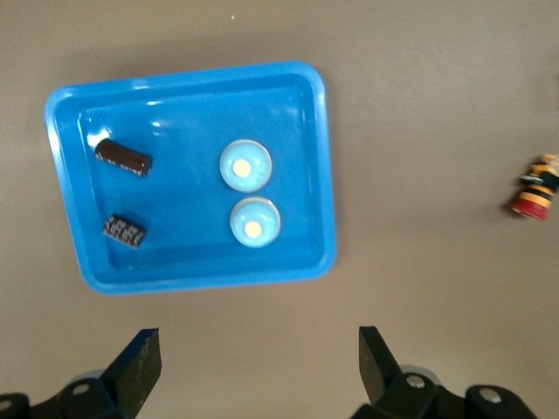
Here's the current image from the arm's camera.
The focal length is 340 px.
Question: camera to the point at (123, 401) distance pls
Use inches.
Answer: Around 4.5in.

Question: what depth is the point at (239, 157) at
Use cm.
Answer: Approximately 39.4cm.

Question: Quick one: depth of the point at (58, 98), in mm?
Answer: The depth is 383mm.

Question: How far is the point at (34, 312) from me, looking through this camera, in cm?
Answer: 49.0cm, roughly.

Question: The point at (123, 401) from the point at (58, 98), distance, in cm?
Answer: About 38.8cm, straight-line.

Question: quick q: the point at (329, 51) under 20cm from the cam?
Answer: no

